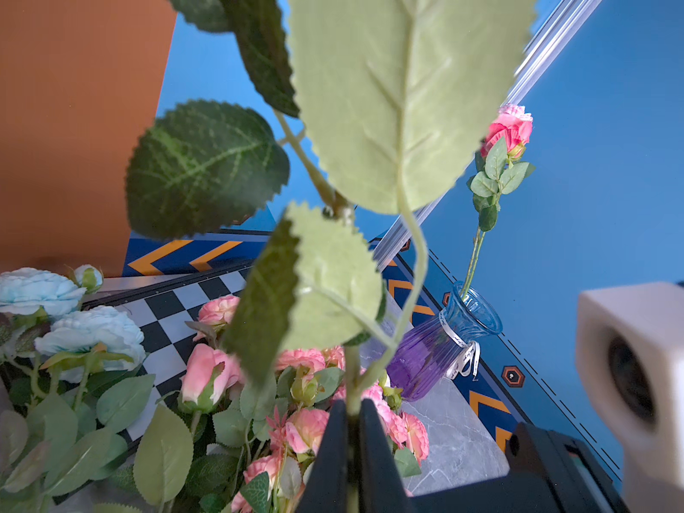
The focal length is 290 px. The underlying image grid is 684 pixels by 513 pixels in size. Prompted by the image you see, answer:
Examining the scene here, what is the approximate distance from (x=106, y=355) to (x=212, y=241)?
24.0 centimetres

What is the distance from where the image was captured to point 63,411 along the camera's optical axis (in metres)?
0.235

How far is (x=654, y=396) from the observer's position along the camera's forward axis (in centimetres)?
6.0

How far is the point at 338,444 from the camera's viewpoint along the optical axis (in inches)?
2.85

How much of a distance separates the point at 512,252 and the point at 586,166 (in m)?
0.199

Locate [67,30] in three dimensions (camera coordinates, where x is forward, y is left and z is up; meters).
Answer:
(0.246, 0.227, 0.177)

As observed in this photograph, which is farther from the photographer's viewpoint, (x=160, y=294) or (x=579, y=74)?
(x=579, y=74)

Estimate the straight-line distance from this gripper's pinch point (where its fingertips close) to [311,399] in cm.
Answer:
22.8

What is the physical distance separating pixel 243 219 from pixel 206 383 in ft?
0.906

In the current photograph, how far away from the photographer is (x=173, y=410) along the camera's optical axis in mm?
305

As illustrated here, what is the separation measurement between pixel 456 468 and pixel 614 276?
43.2 centimetres

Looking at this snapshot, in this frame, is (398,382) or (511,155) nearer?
(511,155)

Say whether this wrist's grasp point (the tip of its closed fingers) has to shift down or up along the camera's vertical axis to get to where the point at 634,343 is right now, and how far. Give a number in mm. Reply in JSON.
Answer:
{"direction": "up", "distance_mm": 31}

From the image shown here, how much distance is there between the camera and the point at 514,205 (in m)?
0.614

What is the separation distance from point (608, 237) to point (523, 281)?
162 millimetres

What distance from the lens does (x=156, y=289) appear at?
1.302ft

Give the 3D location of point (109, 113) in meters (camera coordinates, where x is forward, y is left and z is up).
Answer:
(0.300, 0.235, 0.136)

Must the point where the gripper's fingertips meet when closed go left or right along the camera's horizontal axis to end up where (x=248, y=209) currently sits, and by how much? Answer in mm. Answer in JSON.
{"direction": "left", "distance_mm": 28}

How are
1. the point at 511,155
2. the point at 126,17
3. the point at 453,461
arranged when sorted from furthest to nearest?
1. the point at 453,461
2. the point at 511,155
3. the point at 126,17

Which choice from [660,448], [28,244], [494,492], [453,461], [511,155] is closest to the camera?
[660,448]

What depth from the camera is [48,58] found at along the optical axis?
25.3cm

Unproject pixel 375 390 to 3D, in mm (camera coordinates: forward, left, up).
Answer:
(363, -43, -158)

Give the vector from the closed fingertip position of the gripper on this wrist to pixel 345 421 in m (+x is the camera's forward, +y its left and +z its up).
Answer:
(-0.014, 0.004, 0.005)

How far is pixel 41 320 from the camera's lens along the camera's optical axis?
0.861ft

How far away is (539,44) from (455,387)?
0.704 meters

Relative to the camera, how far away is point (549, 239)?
0.570m
